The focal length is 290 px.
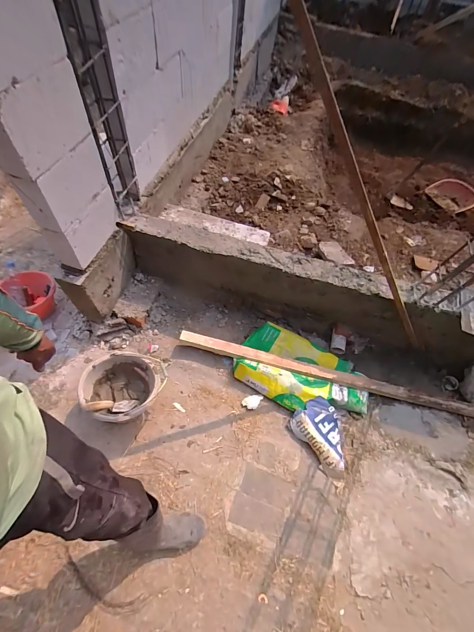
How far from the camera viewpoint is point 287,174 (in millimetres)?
2097

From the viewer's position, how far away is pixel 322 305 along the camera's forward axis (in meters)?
1.441

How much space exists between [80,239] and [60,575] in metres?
1.105

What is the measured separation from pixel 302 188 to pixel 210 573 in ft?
7.141

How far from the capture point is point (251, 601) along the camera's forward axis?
94.1 cm

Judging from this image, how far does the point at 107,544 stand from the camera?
0.990 m

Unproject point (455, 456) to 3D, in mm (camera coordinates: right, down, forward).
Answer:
(995, 638, 1317)

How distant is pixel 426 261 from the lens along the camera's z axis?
1836 mm

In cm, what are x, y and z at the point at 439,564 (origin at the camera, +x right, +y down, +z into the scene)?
(73.7, 90.6, 105.7)

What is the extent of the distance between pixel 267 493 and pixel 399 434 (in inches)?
27.04

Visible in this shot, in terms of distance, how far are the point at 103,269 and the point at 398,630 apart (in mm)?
1664

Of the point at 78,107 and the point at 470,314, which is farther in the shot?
the point at 470,314

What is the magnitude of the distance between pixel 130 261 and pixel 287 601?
143.2 cm

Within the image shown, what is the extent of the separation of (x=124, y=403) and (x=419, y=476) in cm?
128.9

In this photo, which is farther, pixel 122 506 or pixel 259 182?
pixel 259 182

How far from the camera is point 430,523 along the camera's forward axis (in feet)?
3.733

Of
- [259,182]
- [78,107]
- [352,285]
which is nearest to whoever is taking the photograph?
[78,107]

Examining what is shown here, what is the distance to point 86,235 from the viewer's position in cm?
104.2

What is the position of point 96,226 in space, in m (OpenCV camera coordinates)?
(-0.526, -0.334, 1.083)

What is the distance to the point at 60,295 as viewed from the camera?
1425 millimetres

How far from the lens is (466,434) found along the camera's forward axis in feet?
4.500

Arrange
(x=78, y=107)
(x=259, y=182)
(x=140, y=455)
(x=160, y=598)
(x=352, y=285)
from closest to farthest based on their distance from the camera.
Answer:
(x=78, y=107) → (x=160, y=598) → (x=140, y=455) → (x=352, y=285) → (x=259, y=182)

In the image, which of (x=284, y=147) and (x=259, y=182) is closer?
(x=259, y=182)
